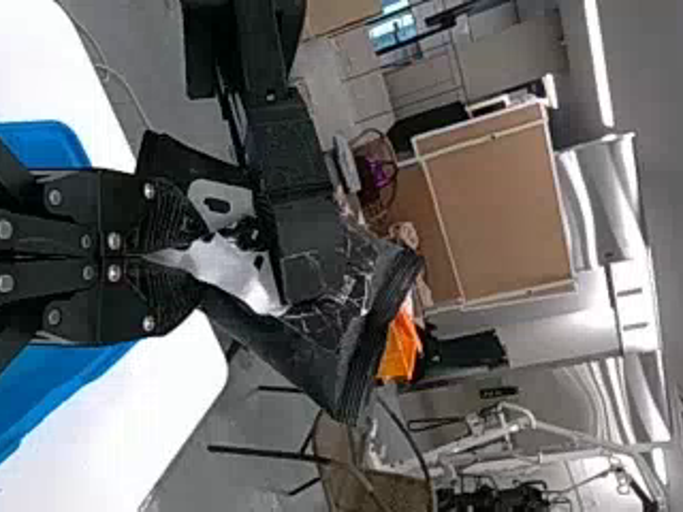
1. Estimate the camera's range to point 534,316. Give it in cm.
approximately 530.5 cm
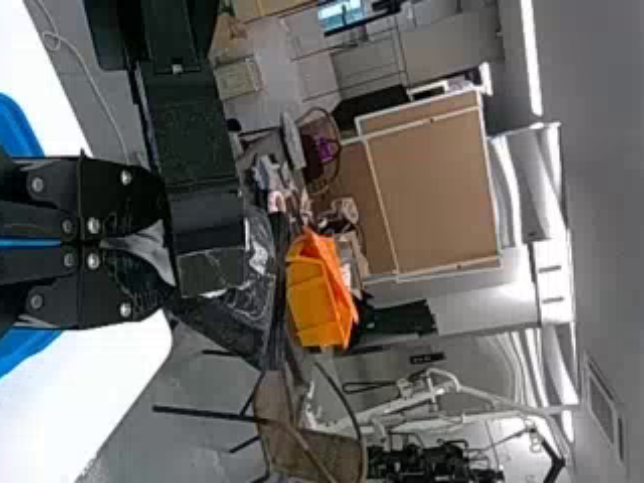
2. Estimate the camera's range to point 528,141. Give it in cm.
approximately 405.8 cm
